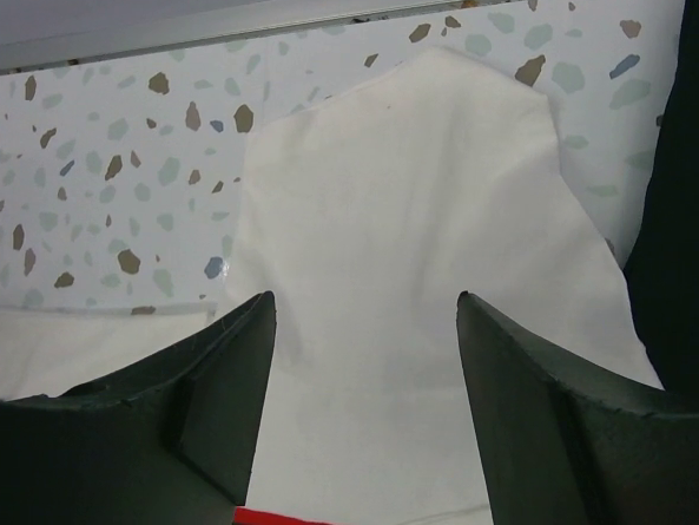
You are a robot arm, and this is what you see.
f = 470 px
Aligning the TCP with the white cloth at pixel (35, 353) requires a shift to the left.
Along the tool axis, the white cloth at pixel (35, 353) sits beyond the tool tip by eight centimetres.
